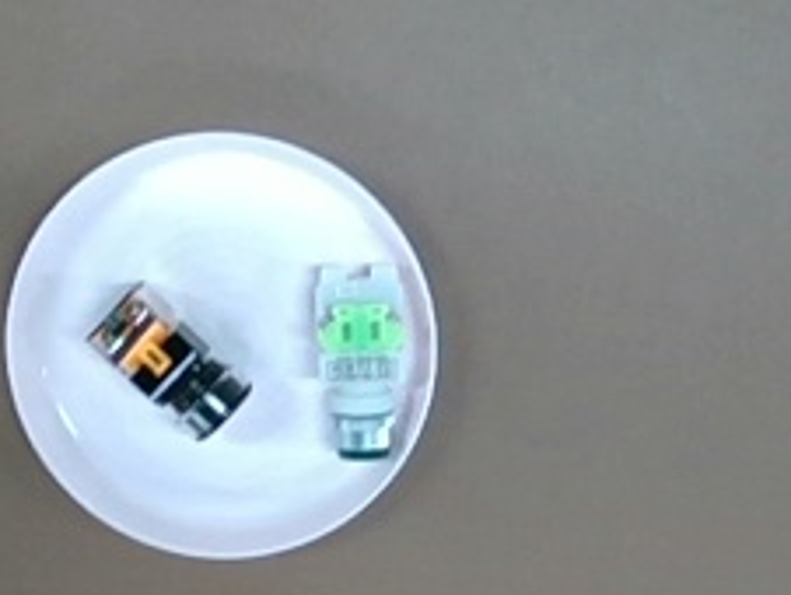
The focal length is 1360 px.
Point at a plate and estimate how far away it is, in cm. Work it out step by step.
Position in the image: (229, 222)
Edge pixels: (8, 346), (435, 346)
Apparent size = 435 - 8 = 427 px
Real size ≈ 18.4 cm
Distance from the camera = focal length × real size / apparent size = 1360 × 18.4 / 427 = 58.6 cm
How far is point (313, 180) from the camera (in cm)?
57.3
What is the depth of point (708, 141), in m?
0.58
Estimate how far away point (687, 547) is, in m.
0.62
